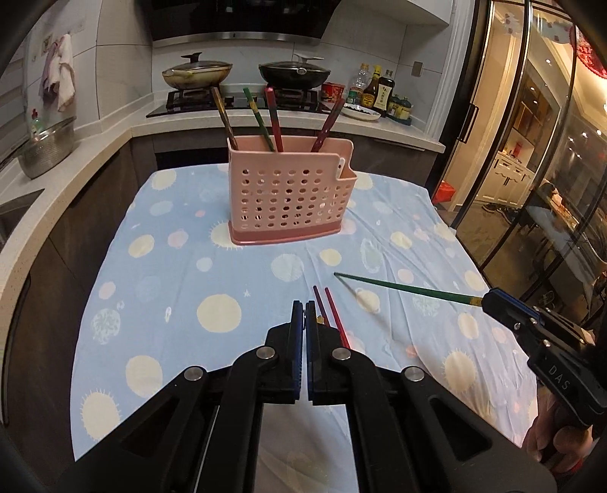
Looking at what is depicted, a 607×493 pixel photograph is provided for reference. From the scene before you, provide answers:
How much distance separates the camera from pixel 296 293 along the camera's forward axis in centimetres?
29.3

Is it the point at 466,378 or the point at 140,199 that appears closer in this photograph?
the point at 466,378

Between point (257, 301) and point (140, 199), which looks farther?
point (140, 199)

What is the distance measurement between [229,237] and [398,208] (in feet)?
1.208

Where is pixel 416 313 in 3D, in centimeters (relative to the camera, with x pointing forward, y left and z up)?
(29.6, -16.1, -9.6)

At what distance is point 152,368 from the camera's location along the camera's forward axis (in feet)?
0.613

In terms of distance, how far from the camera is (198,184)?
424mm

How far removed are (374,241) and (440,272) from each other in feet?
0.445

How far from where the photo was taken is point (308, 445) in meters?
0.163

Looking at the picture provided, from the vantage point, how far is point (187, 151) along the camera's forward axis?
0.713m

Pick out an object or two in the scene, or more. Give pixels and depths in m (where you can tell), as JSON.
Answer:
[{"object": "metal colander", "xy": [45, 152]}, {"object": "pink perforated holder", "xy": [288, 197], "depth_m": 0.305}, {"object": "green chopstick", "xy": [413, 290]}]

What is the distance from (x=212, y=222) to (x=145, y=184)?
22.1cm

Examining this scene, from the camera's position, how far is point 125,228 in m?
0.316

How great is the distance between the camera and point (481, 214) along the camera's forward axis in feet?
7.774

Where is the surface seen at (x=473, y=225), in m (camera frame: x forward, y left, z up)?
(2.135, -1.921, 0.242)

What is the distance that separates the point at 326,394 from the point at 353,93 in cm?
134.2

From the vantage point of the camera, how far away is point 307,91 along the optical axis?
35.06 inches

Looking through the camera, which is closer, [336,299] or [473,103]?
[336,299]
